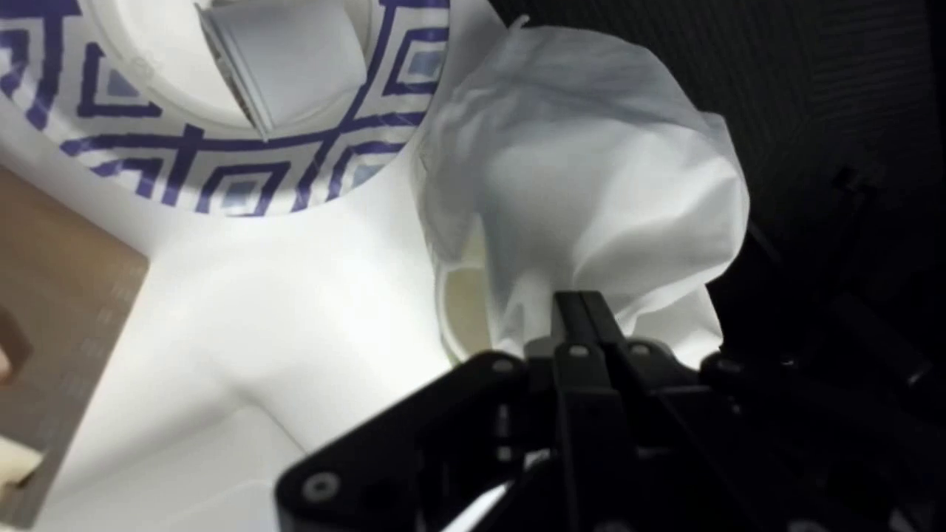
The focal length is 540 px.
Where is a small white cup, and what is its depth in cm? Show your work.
Pixel: (284, 41)
Edge pixels: (224, 76), (351, 26)
Span in pixels = √((351 - 224)² + (76 - 26)²) = 136 px
True span ≈ 4.7 cm
Depth = focal length × true span / span in pixels = 540 × 4.7 / 136 = 18.7 cm
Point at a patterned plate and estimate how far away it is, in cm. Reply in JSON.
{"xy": [205, 171], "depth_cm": 20.5}
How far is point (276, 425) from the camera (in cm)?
29.7
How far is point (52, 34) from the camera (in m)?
0.178
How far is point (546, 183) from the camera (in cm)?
16.7
